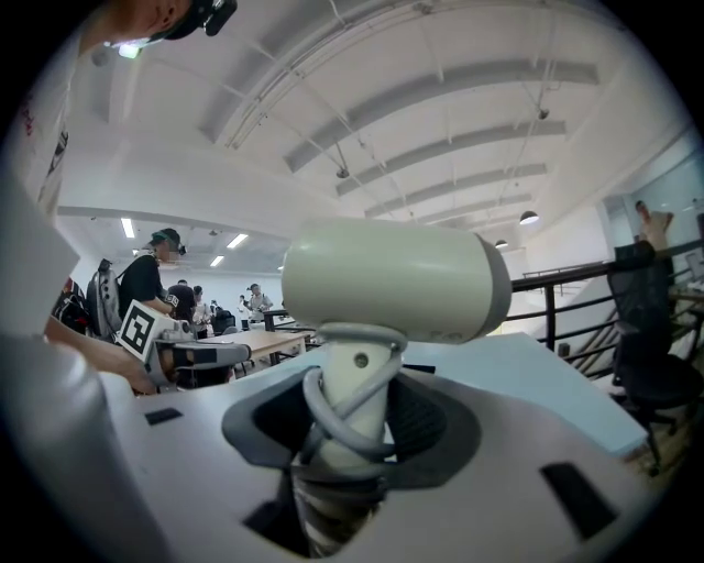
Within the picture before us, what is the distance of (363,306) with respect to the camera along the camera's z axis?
0.257 feet

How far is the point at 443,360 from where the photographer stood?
0.64 m

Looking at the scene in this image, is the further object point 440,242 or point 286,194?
point 286,194

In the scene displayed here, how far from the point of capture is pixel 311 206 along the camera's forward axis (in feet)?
11.31

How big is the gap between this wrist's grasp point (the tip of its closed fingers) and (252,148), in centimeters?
337.1

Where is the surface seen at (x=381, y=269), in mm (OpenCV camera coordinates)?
(14, -7, 78)

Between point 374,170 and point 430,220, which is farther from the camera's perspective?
point 430,220

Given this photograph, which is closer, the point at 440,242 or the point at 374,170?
the point at 440,242

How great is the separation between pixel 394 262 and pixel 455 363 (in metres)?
0.72

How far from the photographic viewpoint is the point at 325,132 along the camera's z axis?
2.20m

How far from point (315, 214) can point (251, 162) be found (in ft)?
5.54

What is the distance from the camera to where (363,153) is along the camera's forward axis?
2.90m

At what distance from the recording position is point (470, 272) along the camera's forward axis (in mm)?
76

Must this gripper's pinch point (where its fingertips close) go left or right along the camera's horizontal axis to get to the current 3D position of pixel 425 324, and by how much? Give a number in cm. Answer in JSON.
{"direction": "right", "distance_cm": 4.5}

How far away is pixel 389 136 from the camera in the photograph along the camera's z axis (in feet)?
8.24

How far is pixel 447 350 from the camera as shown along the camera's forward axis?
73.8 centimetres

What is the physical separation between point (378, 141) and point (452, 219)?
4.76 metres

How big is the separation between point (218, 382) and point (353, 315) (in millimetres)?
255

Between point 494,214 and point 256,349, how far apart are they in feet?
26.77

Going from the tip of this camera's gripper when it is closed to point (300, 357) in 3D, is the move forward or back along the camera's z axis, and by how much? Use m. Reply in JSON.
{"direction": "forward", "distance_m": 0.794}

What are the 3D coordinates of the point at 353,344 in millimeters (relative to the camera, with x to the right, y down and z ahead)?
(1, 30, 80)

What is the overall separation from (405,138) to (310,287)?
154.50 inches

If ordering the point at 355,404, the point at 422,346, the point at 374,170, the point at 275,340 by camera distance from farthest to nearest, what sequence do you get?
the point at 374,170, the point at 275,340, the point at 422,346, the point at 355,404

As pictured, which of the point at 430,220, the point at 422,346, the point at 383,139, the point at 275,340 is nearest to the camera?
the point at 422,346

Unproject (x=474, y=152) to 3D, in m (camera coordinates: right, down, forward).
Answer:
(2.790, -3.032, 2.682)

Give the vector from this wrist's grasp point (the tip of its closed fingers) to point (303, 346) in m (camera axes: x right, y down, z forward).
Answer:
(-0.498, 0.583, 1.503)

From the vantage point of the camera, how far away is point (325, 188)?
12.368 feet
